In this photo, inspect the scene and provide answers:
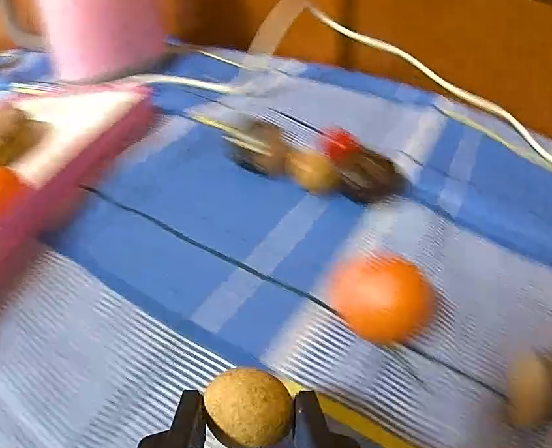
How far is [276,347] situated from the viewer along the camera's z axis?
16.9cm

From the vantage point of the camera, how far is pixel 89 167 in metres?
0.262

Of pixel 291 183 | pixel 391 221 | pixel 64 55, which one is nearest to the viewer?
pixel 391 221

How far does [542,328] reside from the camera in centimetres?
17.9

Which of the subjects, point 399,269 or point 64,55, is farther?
point 64,55

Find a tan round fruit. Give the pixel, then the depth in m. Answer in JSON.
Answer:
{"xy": [248, 409], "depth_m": 0.100}

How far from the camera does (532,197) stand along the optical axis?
0.272 metres

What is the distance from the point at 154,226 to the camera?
226 mm

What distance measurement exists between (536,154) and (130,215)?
0.357 m

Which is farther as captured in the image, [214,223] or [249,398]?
[214,223]

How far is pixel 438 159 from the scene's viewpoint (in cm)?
29.5

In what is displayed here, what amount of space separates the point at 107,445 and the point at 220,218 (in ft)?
0.464

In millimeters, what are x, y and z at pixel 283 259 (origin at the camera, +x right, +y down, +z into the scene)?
(4, 19, 212)

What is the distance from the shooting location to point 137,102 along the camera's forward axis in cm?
30.5

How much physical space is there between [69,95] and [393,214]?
31.0cm

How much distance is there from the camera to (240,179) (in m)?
0.264

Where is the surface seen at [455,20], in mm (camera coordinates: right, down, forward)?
(195, -230, 369)

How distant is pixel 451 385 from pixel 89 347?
6.47 inches
